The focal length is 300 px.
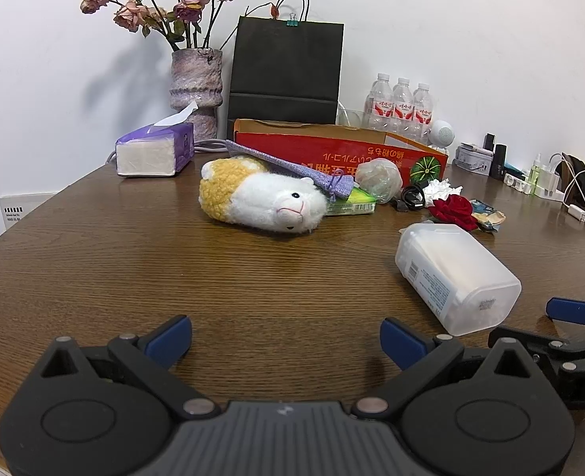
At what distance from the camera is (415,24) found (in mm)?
654

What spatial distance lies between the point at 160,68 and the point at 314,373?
2.800 feet

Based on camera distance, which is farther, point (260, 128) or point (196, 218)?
point (260, 128)

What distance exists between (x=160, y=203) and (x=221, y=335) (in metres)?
0.225

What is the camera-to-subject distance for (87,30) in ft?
1.884

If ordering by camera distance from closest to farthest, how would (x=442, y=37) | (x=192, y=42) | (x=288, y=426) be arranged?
(x=288, y=426) < (x=192, y=42) < (x=442, y=37)

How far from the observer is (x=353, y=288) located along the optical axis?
211mm

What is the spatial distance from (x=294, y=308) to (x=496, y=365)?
13.4cm

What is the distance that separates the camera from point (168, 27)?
1.709 ft

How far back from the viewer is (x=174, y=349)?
0.116 m

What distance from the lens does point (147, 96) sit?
0.706 meters

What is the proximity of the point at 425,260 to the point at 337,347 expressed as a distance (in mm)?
84

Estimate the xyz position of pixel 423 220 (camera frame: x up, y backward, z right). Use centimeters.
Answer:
(2.2, -34.3, 16.3)

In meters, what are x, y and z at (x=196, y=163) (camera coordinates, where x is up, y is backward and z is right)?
(0.135, -0.503, -0.171)

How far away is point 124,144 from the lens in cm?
38.4

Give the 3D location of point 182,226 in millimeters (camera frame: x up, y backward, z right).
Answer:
(12, -277, -107)

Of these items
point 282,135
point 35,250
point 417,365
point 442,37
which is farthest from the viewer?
point 442,37

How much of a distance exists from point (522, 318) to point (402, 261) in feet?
0.395

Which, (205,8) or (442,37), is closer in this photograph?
(205,8)

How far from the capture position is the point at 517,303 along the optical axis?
20.2 cm

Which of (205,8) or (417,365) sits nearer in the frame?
(417,365)

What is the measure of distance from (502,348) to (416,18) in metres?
0.941

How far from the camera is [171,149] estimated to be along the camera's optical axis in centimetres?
39.9
